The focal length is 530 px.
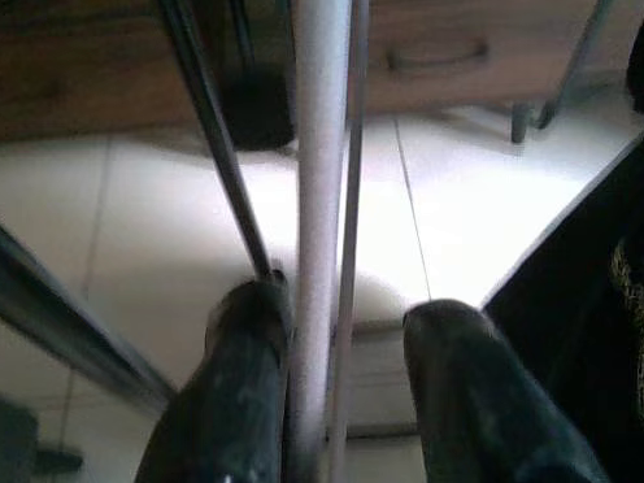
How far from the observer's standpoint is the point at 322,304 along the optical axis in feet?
0.261

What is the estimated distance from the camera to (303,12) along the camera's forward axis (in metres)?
0.064

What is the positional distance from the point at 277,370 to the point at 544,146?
97.2cm

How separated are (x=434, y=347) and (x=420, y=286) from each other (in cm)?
75.7

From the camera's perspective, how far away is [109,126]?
801mm

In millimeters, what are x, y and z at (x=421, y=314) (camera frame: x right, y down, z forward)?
(17, 13, 89)

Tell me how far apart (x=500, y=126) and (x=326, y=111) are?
3.182 ft

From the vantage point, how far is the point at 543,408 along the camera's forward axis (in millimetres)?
66

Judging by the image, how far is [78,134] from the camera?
80.7 cm

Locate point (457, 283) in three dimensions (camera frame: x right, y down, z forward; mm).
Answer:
(210, 67, 822)

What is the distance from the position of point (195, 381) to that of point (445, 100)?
796 millimetres

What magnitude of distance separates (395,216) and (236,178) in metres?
0.400

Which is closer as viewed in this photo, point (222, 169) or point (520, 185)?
point (222, 169)

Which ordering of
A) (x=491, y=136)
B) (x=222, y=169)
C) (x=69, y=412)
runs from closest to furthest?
(x=222, y=169), (x=69, y=412), (x=491, y=136)

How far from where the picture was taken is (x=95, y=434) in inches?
28.91

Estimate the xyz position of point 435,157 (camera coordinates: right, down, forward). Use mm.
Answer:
(199, -147, 938)

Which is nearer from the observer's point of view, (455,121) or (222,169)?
(222,169)

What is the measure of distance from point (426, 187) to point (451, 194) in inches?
1.69

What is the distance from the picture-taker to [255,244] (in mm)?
643

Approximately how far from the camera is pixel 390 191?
90.7cm

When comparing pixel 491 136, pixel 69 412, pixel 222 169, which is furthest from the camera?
pixel 491 136

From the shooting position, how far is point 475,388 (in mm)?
69
